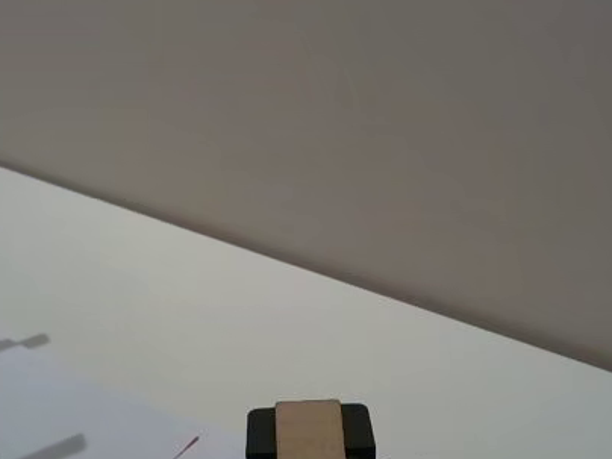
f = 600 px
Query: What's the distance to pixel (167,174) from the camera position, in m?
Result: 0.426
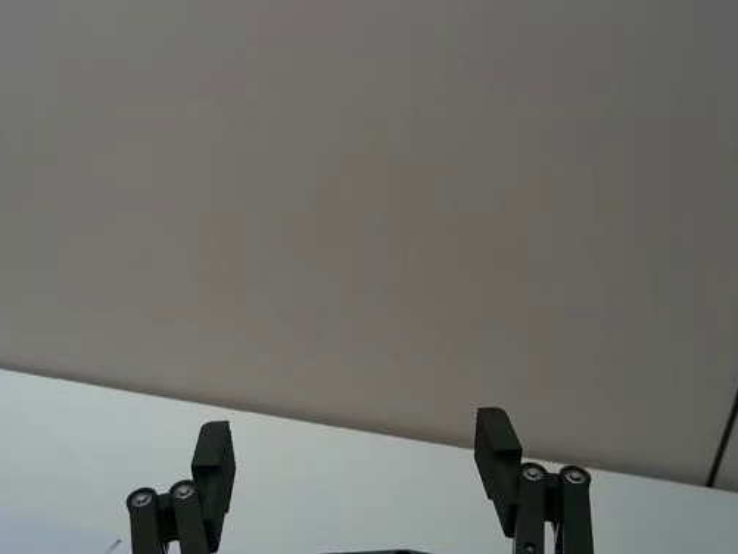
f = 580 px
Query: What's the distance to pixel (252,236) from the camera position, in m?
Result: 0.426
